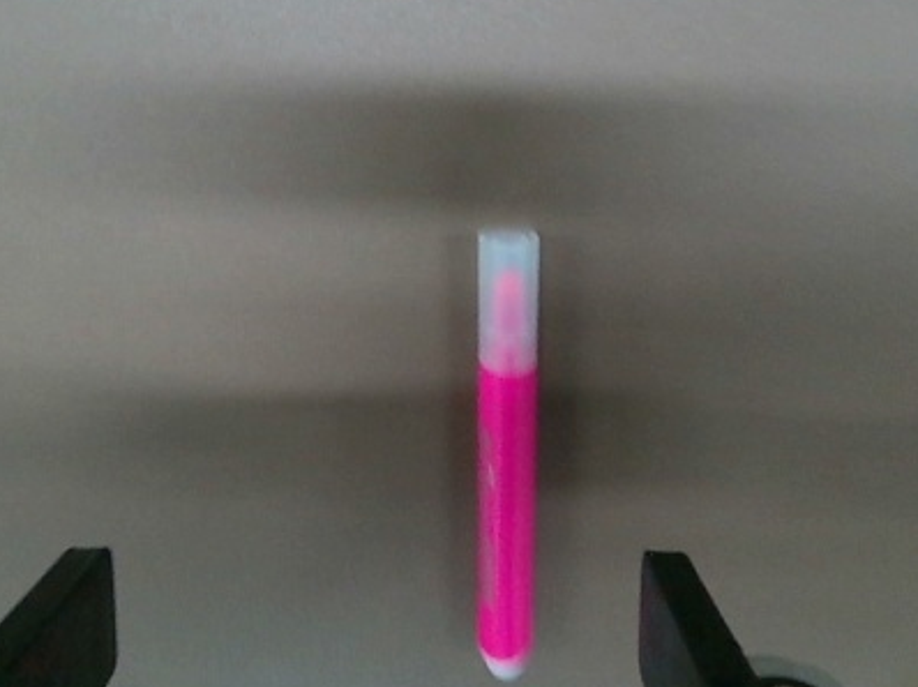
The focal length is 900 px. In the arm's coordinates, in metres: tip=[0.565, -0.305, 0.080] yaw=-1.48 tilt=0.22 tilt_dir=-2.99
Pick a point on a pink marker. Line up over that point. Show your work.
Pink marker: pixel (508, 252)
Going straight down, the gripper lands at: (393, 371)
Error right in the picture: about 0.030 m
Error up in the picture: about 0.034 m
Picture right, in the arm's axes = (cos(yaw), sin(yaw)) = (cos(-1.48), sin(-1.48)) = (0.091, -0.996)
Picture up, in the arm's axes = (-sin(yaw), cos(yaw)) = (0.996, 0.091)
Move = error right * picture right + error up * picture up = 0.030 * (0.091, -0.996) + 0.034 * (0.996, 0.091) = (0.037, -0.027) m
Goal = tip + move = (0.565, -0.305) + (0.037, -0.027) = (0.602, -0.332) m
Distance to move = sqrt(0.037^2 + (-0.027)^2) = 0.046 m
Already lined up (within 0.02 m)? 0.046 >= 0.02, so no
